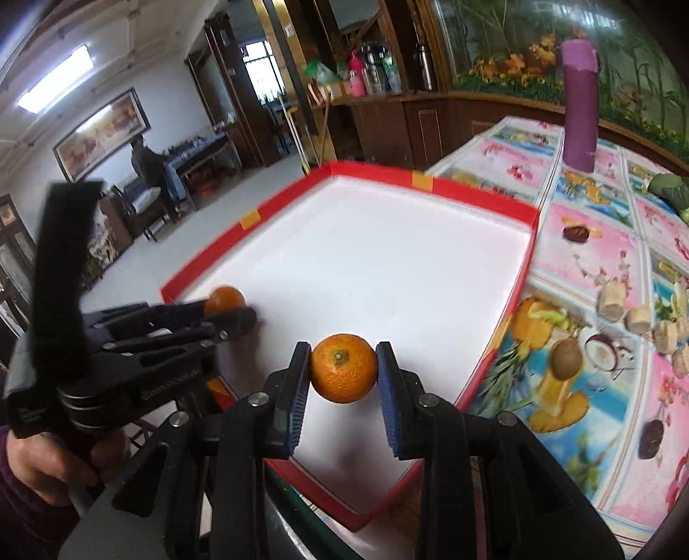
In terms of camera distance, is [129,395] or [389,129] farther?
[389,129]

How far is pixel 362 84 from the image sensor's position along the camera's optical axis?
1375 millimetres

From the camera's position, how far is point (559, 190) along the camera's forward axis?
242 millimetres

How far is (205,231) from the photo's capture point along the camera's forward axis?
2410 mm

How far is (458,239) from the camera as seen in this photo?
21.4cm

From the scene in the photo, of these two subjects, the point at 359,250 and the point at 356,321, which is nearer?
the point at 356,321

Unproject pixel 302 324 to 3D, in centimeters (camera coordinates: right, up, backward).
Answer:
(-2.8, -2.9, -19.0)

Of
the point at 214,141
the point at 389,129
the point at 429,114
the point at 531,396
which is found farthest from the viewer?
the point at 214,141

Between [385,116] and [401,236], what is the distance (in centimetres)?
143.3

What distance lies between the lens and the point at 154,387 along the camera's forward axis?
8.3cm

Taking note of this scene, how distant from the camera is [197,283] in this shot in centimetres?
25.3

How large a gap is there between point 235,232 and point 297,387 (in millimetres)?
229

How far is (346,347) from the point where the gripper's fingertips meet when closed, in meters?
0.02

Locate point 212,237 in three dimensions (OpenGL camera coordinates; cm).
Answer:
(-120.4, 43.6, -225.4)

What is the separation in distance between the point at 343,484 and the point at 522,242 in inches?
9.04

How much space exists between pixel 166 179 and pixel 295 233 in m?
3.56

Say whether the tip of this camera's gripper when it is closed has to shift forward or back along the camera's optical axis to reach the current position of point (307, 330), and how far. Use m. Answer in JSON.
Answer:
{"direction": "forward", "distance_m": 0.056}

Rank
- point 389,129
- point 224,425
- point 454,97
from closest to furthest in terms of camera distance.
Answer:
point 224,425
point 454,97
point 389,129

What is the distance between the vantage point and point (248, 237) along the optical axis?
0.28 m

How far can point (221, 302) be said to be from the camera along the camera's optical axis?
6.98 inches

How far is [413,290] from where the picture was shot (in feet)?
0.62

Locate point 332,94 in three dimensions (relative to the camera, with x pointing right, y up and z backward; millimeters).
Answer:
(-60, 1335, -1518)

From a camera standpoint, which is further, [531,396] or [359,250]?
[359,250]

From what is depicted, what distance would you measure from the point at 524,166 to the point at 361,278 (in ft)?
1.07

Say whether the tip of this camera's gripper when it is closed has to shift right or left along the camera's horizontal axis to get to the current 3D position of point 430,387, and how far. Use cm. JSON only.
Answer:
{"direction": "right", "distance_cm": 5.1}

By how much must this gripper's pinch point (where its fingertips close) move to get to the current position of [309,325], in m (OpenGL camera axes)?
(-0.024, 0.007, -0.059)

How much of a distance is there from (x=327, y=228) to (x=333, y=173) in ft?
0.38
